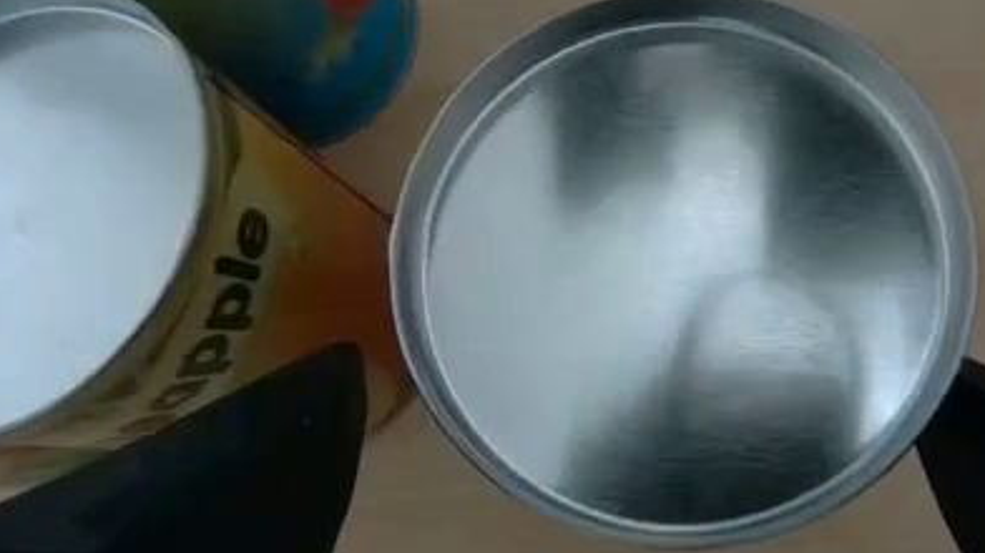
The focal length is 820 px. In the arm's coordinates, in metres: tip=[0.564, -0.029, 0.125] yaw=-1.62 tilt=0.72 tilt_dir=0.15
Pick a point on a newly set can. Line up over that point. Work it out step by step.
Newly set can: at (684, 265)
Going straight down, the gripper lands at: (659, 394)
Gap right in the picture ≈ 0.004 m
Gap up in the picture ≈ 0.012 m
Picture right, in the arm's axes = (cos(yaw), sin(yaw)) = (cos(-1.62), sin(-1.62)) = (-0.049, -0.999)
Picture up, in the arm's axes = (-sin(yaw), cos(yaw)) = (0.999, -0.049)
Move = gap right × picture right + gap up × picture up = 0.004 × (-0.049, -0.999) + 0.012 × (0.999, -0.049) = (0.012, -0.005) m
New position = tip + move = (0.564, -0.029) + (0.012, -0.005) = (0.576, -0.034) m
Distance to move = √(0.012² + (-0.005)²) = 0.013 m
Already lined up (within 0.02 m)? 0.013 < 0.02, so yes
